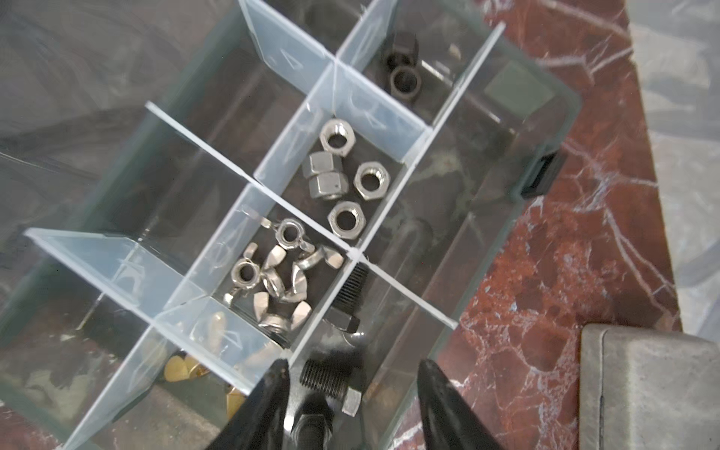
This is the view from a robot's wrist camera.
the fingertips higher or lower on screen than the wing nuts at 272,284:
lower
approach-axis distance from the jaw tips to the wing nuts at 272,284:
0.070 meters
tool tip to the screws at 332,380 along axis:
0.044 meters
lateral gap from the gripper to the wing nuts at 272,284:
0.049 meters left
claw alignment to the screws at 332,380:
0.011 meters left / 0.070 meters down
